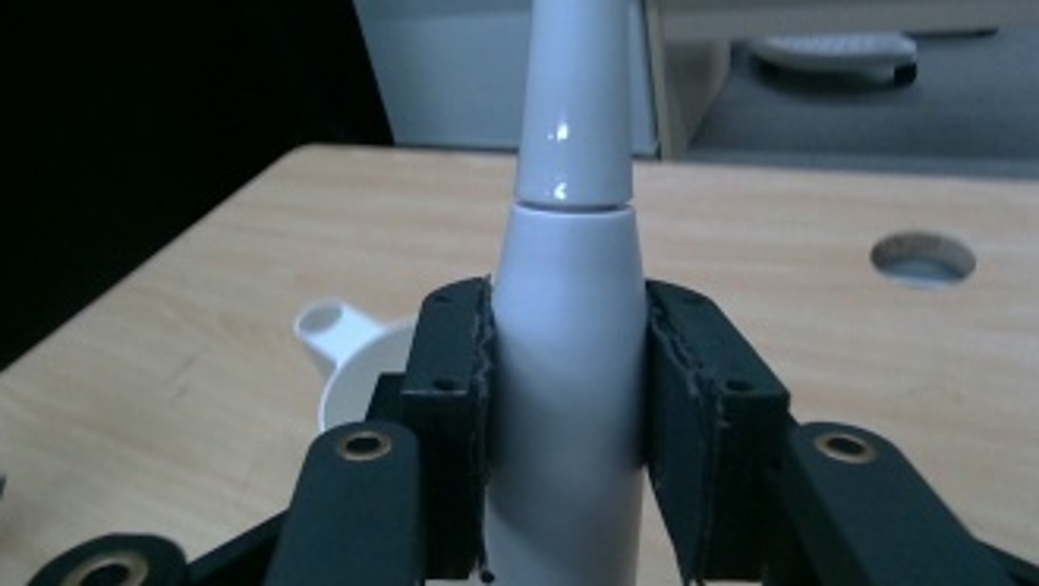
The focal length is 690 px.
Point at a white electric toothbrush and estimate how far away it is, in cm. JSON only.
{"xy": [571, 316], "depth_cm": 8.9}
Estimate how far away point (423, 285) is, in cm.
45.4
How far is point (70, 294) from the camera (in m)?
1.170
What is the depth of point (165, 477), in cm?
37.0
